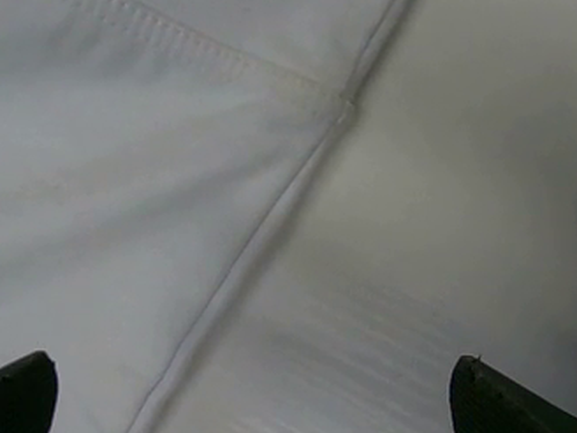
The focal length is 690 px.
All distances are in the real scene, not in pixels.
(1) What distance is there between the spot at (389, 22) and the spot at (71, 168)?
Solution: ~0.102 m
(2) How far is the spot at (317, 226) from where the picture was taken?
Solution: ~0.210 m
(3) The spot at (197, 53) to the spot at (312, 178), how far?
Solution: ~0.049 m
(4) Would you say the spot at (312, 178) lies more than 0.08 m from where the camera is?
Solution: yes
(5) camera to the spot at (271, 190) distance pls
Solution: ~0.208 m
